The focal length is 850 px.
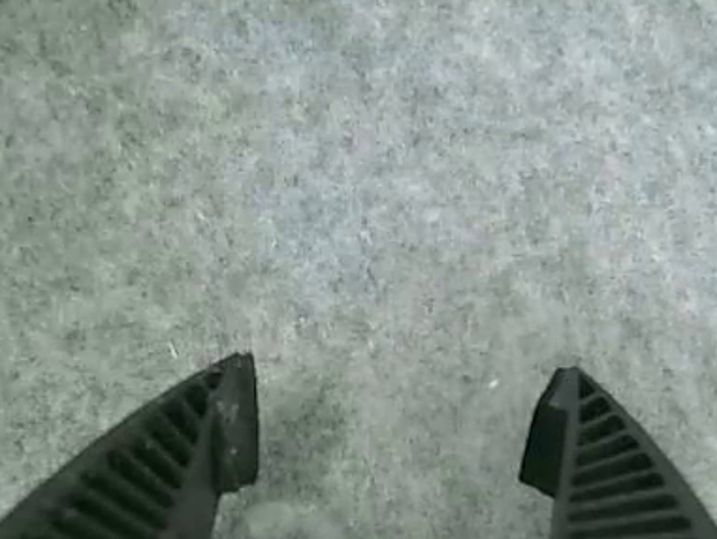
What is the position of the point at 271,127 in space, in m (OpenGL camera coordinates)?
(-0.017, 0.028, -0.164)

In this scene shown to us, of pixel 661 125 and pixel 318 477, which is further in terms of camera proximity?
pixel 661 125

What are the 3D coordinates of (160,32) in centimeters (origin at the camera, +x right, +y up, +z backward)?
(-3.8, 4.5, -16.1)

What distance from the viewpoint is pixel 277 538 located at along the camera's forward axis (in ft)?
0.48

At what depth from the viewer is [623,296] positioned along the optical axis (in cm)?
17.9

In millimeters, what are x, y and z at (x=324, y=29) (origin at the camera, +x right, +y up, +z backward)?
(-7, 49, -172)

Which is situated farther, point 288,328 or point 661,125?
point 661,125

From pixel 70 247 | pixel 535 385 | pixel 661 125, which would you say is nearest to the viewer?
pixel 70 247

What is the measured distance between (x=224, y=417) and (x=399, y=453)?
0.161 ft

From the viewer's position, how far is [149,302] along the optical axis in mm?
150

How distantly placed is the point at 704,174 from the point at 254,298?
4.18 inches

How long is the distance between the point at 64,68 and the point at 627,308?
4.76 inches

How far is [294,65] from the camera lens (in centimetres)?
16.8

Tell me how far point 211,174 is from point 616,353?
8.9cm

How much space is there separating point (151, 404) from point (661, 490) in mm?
66

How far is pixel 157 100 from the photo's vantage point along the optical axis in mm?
158

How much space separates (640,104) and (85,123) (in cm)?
11.9

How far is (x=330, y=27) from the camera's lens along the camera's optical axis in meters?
0.17

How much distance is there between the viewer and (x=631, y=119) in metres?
0.19

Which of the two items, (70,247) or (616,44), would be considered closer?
(70,247)

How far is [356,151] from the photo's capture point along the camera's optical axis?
16.8 centimetres

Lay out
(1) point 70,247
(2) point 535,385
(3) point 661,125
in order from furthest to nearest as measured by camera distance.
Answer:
1. (3) point 661,125
2. (2) point 535,385
3. (1) point 70,247

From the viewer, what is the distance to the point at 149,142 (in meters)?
0.16
